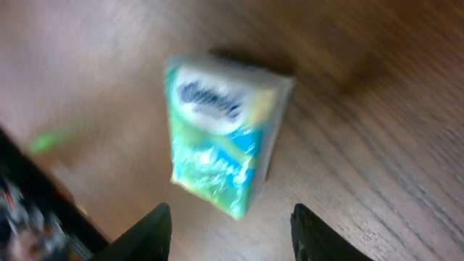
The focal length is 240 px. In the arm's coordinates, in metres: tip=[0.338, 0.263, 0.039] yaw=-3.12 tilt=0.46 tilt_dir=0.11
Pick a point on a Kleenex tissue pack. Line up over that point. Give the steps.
Kleenex tissue pack: pixel (228, 96)
Spot straight below the gripper: (243, 194)
Error right in the picture ≈ -0.009 m
Error up in the picture ≈ 0.044 m
Picture right, in the arm's axes = (cos(yaw), sin(yaw)) = (cos(-3.12), sin(-3.12)) = (-1.000, -0.022)
Picture up, in the arm's axes = (-sin(yaw), cos(yaw)) = (0.022, -1.000)
Move = error right × picture right + error up × picture up = -0.009 × (-1.000, -0.022) + 0.044 × (0.022, -1.000) = (0.010, -0.044) m
Goal = tip + move = (0.338, 0.263) + (0.010, -0.044) = (0.348, 0.219) m
Length of the move = √(0.010² + (-0.044)²) = 0.045 m
Lined up before the move (within 0.02 m)? 0.045 ≥ 0.02, so no
